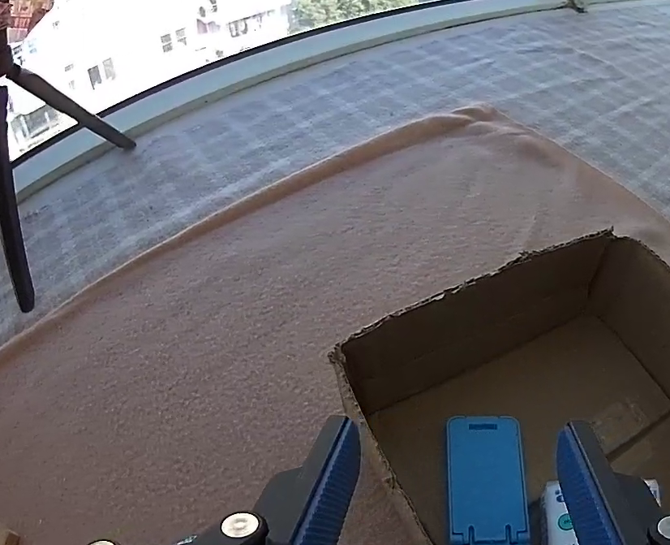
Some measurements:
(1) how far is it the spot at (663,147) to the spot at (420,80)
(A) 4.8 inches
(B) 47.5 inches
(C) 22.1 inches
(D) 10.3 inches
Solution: (D) 10.3 inches
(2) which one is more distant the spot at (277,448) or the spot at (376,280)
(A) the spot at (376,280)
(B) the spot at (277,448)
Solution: (A) the spot at (376,280)
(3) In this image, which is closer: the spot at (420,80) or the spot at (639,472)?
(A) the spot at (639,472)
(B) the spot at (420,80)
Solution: (A) the spot at (639,472)
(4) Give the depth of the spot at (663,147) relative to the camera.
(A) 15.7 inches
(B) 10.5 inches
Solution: (A) 15.7 inches
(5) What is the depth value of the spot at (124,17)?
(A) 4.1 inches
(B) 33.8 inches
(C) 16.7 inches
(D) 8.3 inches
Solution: (C) 16.7 inches
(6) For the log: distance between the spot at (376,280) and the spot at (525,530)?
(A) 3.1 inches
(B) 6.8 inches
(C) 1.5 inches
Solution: (B) 6.8 inches
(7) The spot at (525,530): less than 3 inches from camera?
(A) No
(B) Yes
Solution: (A) No
